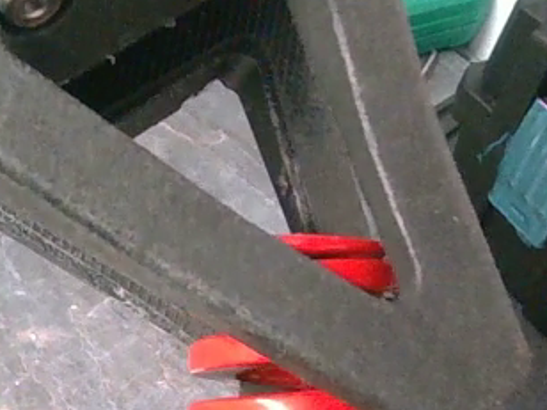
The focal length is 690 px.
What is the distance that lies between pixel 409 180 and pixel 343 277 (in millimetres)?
13

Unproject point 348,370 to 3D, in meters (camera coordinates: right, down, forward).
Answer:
(0.007, 0.016, 0.065)

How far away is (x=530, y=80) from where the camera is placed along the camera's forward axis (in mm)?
350

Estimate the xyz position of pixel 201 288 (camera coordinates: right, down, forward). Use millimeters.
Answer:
(-6, 7, 61)

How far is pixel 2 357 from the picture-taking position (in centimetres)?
36.1

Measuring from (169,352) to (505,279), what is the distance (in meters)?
0.208

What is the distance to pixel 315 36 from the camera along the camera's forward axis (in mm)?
74

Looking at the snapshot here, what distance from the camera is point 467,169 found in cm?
40.6

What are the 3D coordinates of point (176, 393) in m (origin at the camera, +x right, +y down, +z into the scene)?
(-0.051, 0.099, 0.360)

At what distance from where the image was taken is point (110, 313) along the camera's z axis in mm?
388

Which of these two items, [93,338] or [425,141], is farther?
[93,338]

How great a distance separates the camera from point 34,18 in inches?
2.50

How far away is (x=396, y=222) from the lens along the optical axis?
70 millimetres

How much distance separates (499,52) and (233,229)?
342 mm

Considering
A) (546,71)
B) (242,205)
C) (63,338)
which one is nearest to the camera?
(546,71)

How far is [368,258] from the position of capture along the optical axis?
0.247 feet

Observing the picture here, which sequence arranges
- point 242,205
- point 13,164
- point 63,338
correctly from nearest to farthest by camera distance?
point 13,164, point 63,338, point 242,205

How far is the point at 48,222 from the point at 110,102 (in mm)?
45

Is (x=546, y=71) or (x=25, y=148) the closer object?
(x=25, y=148)

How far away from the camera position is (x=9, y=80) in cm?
5.8

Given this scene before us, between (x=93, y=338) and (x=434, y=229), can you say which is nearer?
(x=434, y=229)

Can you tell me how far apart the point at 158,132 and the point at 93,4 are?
0.438 m
